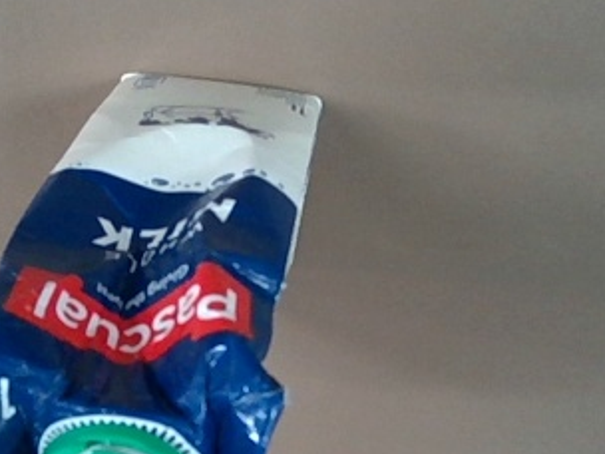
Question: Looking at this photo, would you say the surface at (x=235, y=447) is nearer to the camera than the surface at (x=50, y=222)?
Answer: yes

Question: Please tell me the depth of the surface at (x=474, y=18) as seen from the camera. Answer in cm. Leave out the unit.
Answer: 28

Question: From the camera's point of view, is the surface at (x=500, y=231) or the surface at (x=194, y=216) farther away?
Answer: surface at (x=500, y=231)

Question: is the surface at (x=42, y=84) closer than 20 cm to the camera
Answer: no

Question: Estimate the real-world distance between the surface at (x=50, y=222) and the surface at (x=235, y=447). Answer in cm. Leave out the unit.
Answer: 7

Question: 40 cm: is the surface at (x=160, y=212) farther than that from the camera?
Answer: no

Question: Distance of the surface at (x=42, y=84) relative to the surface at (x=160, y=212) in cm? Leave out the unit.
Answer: 13

